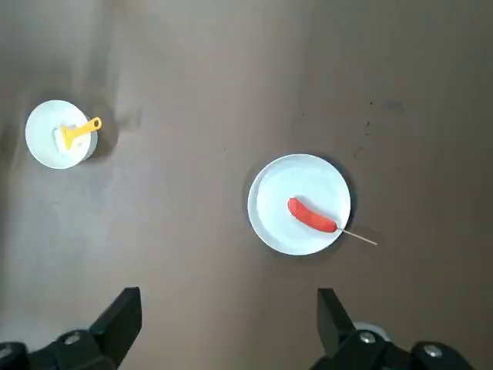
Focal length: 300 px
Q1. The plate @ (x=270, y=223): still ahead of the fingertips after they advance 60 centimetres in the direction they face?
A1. no

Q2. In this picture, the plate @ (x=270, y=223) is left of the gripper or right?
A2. right

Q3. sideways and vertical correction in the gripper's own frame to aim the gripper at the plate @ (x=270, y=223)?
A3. 5.0 centimetres to the right; 6.1 centimetres down

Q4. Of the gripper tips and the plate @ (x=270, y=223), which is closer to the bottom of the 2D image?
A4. the gripper tips

